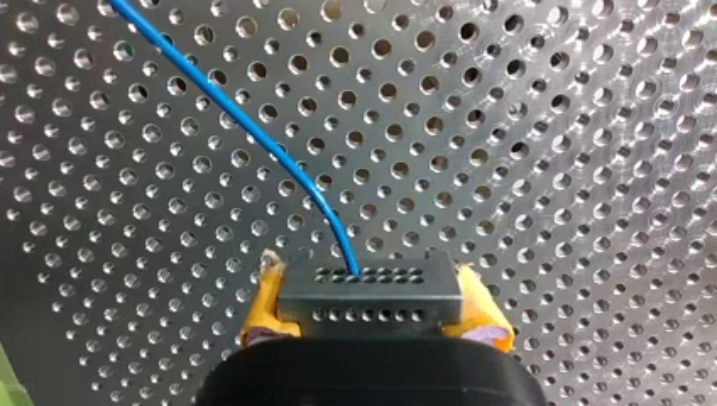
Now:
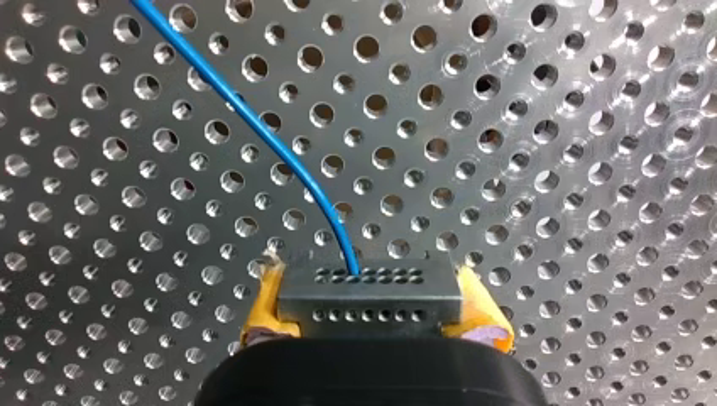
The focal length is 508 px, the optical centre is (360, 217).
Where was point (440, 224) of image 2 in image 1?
[437, 220]
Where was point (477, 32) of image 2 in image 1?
[468, 79]
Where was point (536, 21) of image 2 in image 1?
[511, 71]
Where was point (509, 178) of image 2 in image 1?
[494, 185]
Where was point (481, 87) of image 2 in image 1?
[471, 118]
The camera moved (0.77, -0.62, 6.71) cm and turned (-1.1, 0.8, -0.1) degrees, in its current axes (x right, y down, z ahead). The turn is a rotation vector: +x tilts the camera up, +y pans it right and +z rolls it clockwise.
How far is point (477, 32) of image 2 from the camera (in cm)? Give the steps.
Match in image 1: (468, 79)
Lens distortion: small
Without the rotation = (468, 79) rotated by (1.1, -0.8, 0.1) degrees = (461, 69)
Shift in y = 69 − 32 = 37 px
Pixels from centre = 69 − 217 = -148 px
Depth = (focal length × move down − pixels from centre × move ahead) / shift = (508 × (-0.62) − (-148) × 6.71) / 37 = (-314.96 − (-993.08)) / 37 = 678.12 / 37 = 18.3 cm
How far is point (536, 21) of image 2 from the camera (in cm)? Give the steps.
Match in image 1: (511, 71)
Lens distortion: small
Without the rotation = (511, 71) rotated by (1.1, -0.8, 0.1) degrees = (504, 61)
Shift in y = 61 − 21 = 40 px
Pixels from centre = 61 − 217 = -156 px
Depth = (focal length × move down − pixels from centre × move ahead) / shift = (508 × (-0.62) − (-156) × 6.71) / 40 = (-314.96 − (-1046.76)) / 40 = 731.8 / 40 = 18.3 cm
